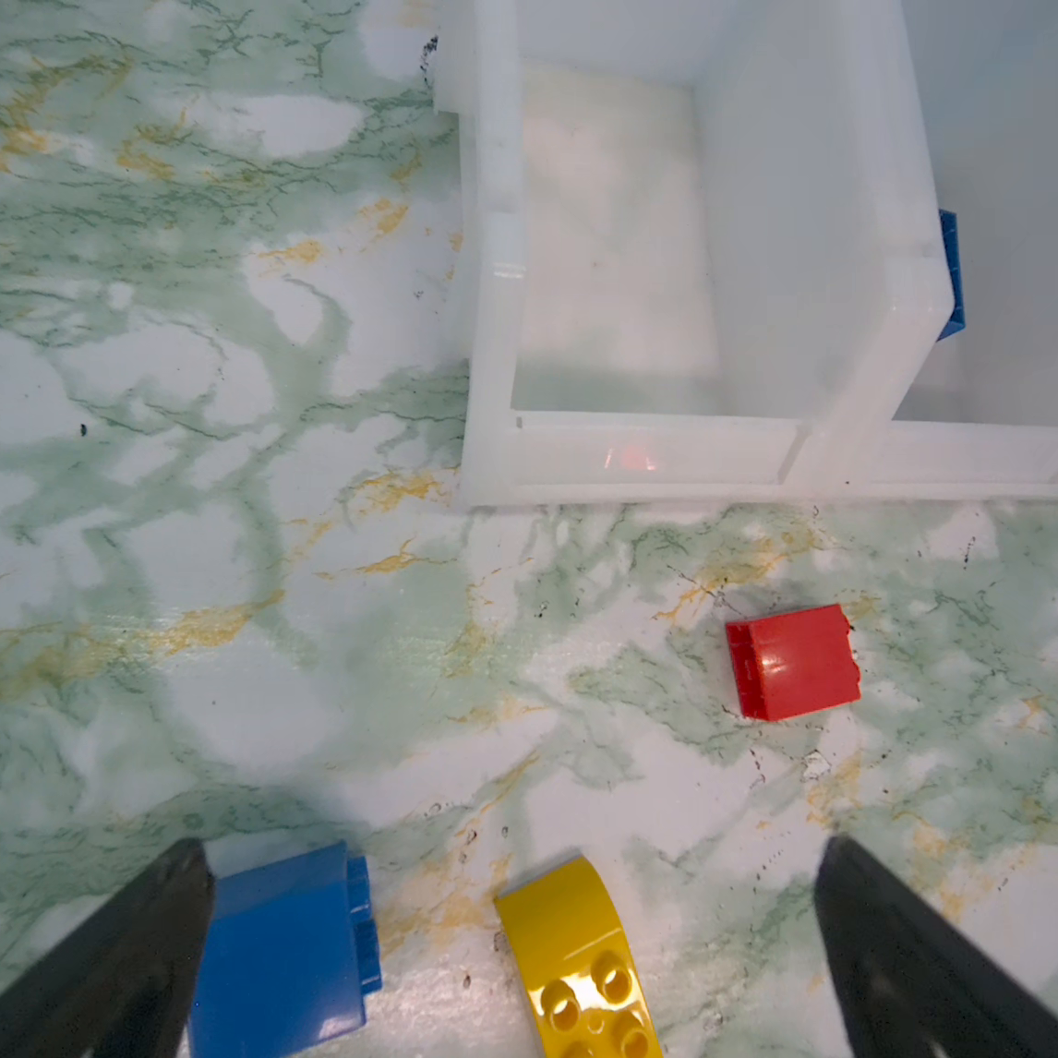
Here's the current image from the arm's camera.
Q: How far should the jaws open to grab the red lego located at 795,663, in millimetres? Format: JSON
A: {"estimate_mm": 42}
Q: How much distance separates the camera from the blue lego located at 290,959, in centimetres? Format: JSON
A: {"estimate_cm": 14.9}
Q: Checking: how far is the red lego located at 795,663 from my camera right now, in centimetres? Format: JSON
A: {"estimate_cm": 21.4}
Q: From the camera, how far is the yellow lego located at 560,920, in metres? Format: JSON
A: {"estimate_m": 0.183}
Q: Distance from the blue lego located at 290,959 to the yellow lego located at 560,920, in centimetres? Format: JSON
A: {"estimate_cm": 7.7}
